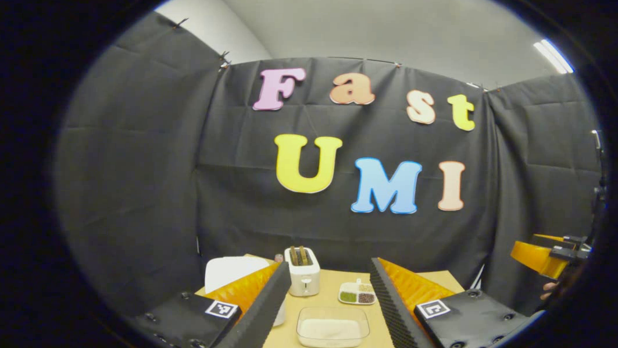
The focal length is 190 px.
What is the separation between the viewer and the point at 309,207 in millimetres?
966

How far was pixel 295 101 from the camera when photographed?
1007 millimetres

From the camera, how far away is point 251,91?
105.6cm

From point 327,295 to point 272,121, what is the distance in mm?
1046

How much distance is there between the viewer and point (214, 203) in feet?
3.359

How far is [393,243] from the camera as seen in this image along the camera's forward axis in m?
0.869

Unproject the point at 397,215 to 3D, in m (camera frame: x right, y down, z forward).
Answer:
(0.460, 0.248, 0.865)

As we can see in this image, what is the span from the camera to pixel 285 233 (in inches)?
38.64

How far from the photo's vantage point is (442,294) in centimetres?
6.5

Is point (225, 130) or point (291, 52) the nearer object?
point (225, 130)

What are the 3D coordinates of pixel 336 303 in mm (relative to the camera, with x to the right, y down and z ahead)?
(95, 607, 585)

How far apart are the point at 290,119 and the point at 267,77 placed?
405 millimetres

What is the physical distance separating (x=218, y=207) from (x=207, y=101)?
0.791 metres

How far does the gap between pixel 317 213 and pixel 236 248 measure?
1.911 feet

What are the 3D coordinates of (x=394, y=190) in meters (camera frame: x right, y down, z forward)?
(0.435, 0.092, 0.872)

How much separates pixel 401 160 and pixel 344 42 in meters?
2.402

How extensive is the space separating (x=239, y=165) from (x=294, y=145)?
0.343 m

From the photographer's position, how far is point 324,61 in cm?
100.1

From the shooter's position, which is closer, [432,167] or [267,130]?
[432,167]

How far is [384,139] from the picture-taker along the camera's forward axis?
88.8cm
